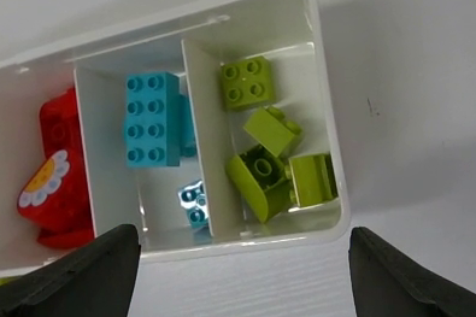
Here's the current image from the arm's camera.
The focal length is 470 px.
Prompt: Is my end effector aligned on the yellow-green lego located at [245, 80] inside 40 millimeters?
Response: no

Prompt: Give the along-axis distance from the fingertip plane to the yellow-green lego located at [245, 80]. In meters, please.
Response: 0.183 meters

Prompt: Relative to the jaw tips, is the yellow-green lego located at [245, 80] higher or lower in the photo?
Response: higher

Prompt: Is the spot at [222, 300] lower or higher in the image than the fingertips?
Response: lower

